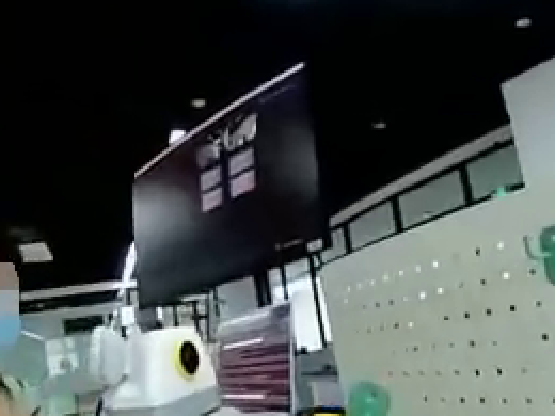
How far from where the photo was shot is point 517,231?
30.8cm

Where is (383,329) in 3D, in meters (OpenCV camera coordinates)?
(0.112, 0.131, 0.463)

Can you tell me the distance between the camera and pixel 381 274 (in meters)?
0.467

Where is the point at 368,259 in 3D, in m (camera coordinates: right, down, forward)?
(0.100, 0.057, 0.490)

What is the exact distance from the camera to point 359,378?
1.660ft

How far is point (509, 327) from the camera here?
1.020ft

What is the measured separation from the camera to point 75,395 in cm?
521.4

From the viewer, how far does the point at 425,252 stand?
404 mm

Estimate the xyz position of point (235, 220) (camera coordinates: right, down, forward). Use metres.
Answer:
(-0.080, 0.022, 0.868)

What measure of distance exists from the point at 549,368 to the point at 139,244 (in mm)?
1002

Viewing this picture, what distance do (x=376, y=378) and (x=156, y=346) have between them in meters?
0.296

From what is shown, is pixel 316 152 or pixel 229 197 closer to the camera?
pixel 316 152

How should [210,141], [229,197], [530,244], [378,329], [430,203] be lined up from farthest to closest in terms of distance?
1. [430,203]
2. [210,141]
3. [229,197]
4. [378,329]
5. [530,244]

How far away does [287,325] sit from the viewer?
0.846m

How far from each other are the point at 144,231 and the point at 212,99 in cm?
224.7

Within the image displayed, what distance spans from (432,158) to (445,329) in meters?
4.083

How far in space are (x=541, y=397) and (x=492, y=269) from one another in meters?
0.112

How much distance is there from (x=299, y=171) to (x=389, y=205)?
4.314 meters

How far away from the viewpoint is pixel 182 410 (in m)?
0.267

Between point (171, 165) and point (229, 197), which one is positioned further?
point (171, 165)

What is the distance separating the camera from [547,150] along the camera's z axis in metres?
2.634

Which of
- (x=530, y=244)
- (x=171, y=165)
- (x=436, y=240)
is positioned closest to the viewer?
(x=530, y=244)

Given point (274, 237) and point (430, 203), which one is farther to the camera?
point (430, 203)
